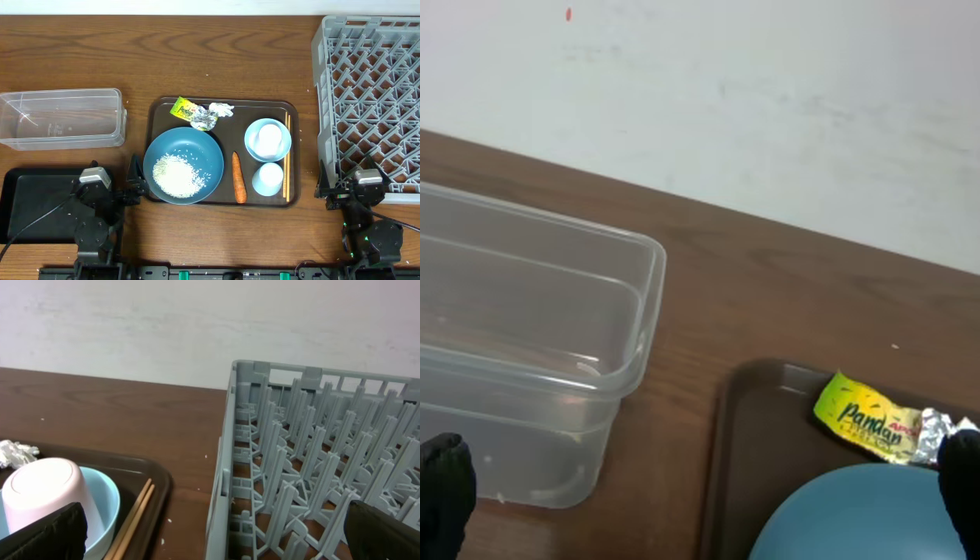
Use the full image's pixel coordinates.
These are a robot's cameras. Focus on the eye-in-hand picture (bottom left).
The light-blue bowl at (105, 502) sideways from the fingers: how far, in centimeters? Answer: 10.6 cm to the left
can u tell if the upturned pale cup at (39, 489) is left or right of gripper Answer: left
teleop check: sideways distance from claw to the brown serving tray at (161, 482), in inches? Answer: 2.5 in to the left
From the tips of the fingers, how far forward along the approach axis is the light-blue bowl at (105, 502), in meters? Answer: 0.139 m
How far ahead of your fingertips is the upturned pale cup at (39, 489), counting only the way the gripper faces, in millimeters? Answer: 94 mm
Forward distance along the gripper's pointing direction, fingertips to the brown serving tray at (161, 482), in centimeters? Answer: 21.4 cm
